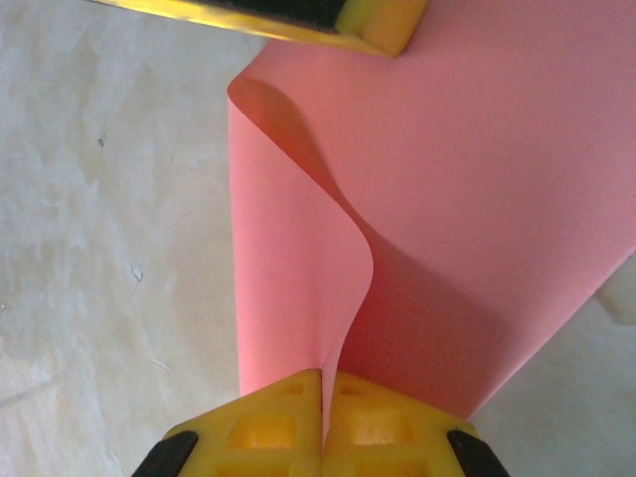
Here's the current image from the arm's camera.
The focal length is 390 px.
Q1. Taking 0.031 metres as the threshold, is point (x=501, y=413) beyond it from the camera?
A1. yes

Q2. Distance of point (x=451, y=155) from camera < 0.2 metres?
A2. yes

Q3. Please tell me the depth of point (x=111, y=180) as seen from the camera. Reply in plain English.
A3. The depth is 0.147 metres.

